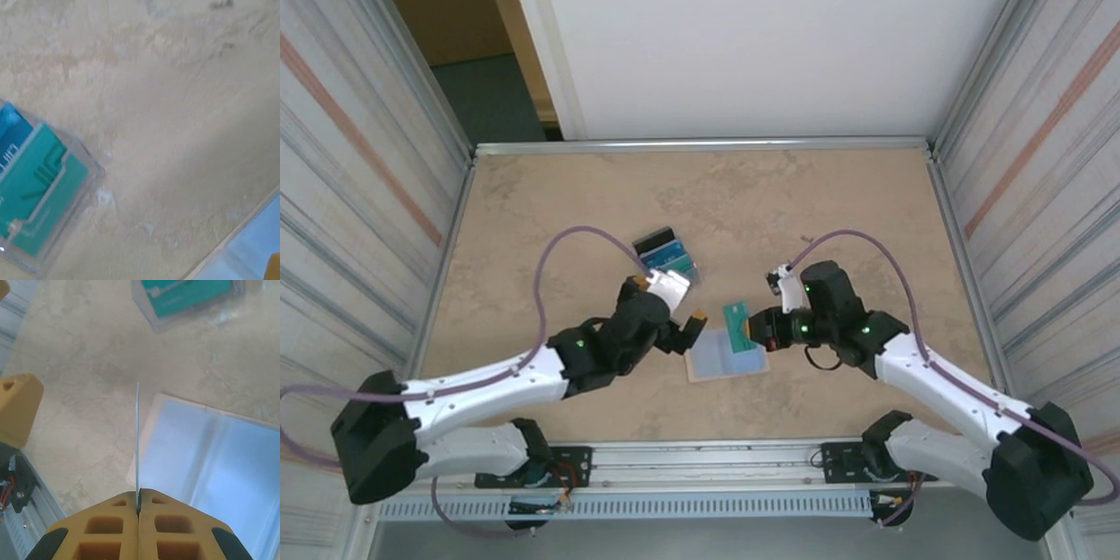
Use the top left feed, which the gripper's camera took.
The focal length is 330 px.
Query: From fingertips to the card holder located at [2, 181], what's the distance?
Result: 163 millimetres.
